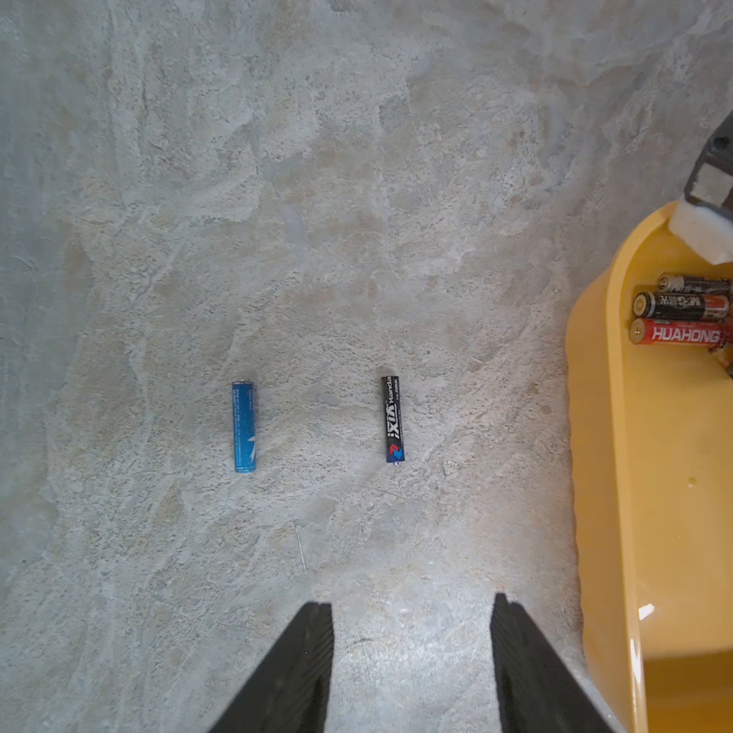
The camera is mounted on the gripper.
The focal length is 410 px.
In this image, the depth of the orange-red battery located at (649,331) is roughly 0.224 meters.
Taken left-right from the claw, the orange-red battery located at (649,331) is located 0.126 meters right.
Along the gripper's pointing direction, the black battery located at (392,413) lies ahead of the fingertips by 0.117 meters.
For the fingers to line up with the black battery located at (392,413), the hand should shift 0.013 meters left.
In the photo, the blue battery located at (242,388) is found to the left of the gripper.
